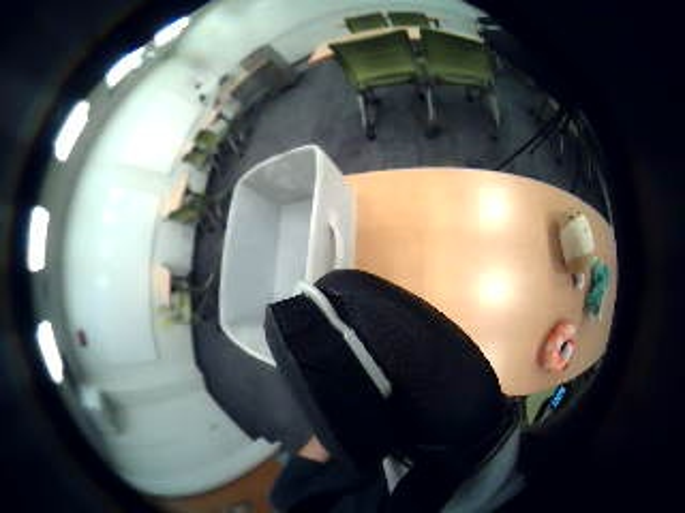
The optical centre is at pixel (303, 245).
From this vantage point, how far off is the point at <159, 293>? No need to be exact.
around 149 cm

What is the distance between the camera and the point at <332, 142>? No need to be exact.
around 130 cm

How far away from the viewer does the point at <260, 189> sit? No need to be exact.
around 37 cm

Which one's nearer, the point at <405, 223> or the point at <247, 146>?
the point at <405, 223>

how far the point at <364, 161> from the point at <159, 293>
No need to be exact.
around 248 cm

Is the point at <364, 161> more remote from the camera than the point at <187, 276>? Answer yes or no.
no

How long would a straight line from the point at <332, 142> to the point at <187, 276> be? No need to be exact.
around 256 cm

